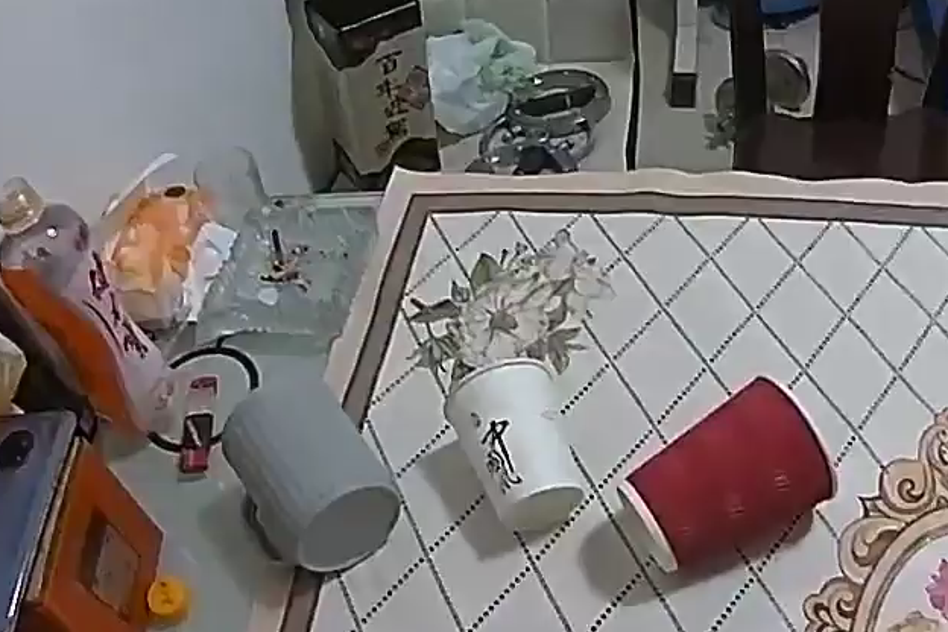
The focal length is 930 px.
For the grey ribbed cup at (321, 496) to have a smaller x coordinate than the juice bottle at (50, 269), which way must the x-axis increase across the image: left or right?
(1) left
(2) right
1
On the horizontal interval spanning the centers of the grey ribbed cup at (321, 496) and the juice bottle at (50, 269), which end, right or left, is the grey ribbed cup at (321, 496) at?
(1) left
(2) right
2
